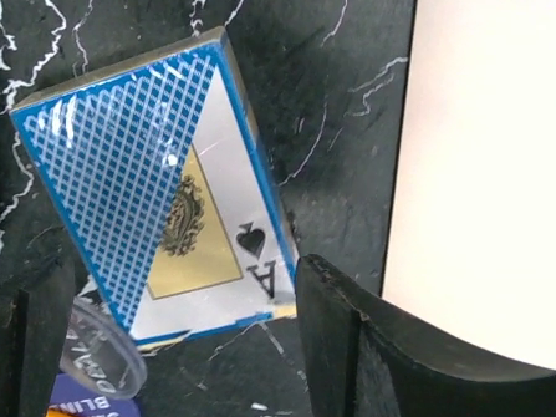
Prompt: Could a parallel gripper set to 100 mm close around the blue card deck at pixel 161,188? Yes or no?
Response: Yes

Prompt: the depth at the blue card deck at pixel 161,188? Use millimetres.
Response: 160 mm

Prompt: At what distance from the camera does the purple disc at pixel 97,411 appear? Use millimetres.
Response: 228 mm

